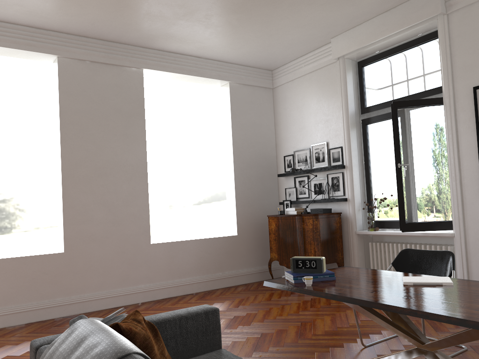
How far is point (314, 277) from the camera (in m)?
3.405
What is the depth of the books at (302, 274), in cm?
341.5
